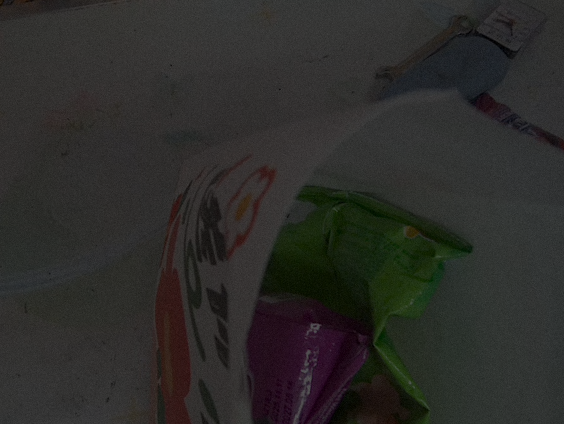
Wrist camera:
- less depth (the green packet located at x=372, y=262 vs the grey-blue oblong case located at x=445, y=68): The green packet.
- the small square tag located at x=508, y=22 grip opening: 55 mm.
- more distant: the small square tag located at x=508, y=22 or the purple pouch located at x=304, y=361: The small square tag.
